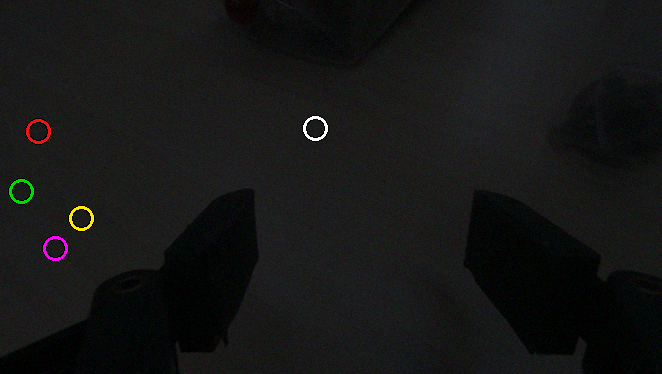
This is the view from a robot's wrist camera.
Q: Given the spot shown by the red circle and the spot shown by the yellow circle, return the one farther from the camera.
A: spot shown by the red circle
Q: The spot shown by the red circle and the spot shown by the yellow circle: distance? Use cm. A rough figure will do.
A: 7
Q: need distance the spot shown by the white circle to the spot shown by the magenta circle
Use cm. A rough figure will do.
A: 12
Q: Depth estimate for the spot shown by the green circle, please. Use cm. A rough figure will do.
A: 15
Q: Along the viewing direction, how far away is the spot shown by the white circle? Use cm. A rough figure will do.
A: 17
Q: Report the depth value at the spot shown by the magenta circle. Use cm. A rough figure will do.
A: 14
